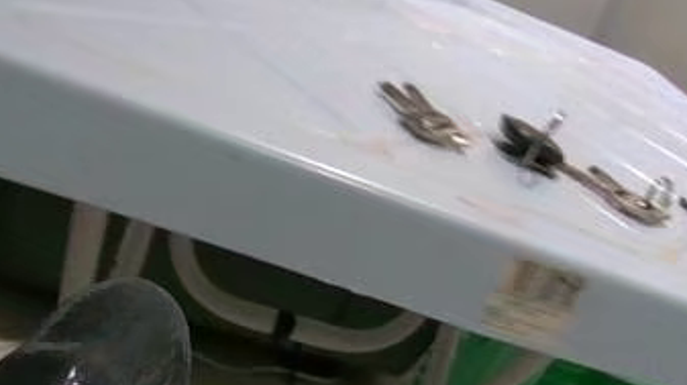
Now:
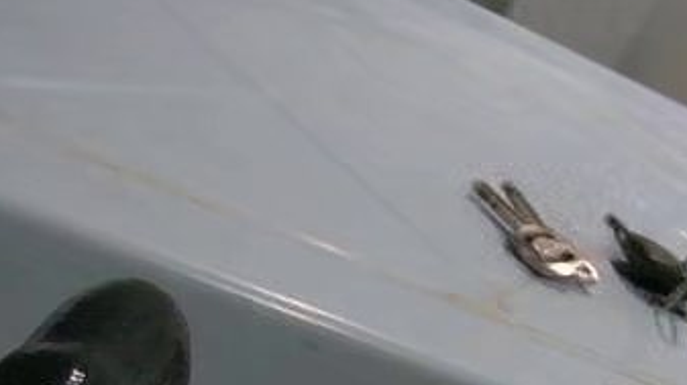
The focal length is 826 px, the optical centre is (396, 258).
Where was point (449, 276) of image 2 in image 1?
[345, 131]
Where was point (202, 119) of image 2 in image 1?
[164, 34]
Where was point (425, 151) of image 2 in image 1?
[346, 66]
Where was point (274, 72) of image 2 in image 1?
[225, 11]
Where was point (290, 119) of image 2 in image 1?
[234, 39]
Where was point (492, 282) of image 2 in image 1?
[380, 139]
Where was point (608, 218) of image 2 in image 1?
[502, 116]
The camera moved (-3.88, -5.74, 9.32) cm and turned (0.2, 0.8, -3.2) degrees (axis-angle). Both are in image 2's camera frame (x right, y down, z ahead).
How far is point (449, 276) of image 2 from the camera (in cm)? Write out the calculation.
In image 1: (345, 131)
Lens distortion: small
Corrected for the turn = (345, 131) rotated by (-0.2, -0.8, 3.2) degrees = (341, 131)
Shift in y = 131 − 276 = -145 px
Pixels from centre = 131 − 258 = -127 px
Depth = (focal length × move down − pixels from centre × move ahead) ÷ shift = (826 × (-5.74) − (-127) × 9.32) ÷ (-145) = (-4741.24 − (-1183.64)) ÷ (-145) = -3557.6 ÷ (-145) = 24.5 cm
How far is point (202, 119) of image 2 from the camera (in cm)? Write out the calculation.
In image 1: (164, 34)
Lens distortion: small
Corrected for the turn = (164, 34) rotated by (-0.2, -0.8, 3.2) degrees = (165, 23)
Shift in y = 23 − 119 = -96 px
Pixels from centre = 23 − 258 = -235 px
Depth = (focal length × move down − pixels from centre × move ahead) ÷ shift = (826 × (-5.74) − (-235) × 9.32) ÷ (-96) = (-4741.24 − (-2190.2)) ÷ (-96) = -2551.04 ÷ (-96) = 26.6 cm
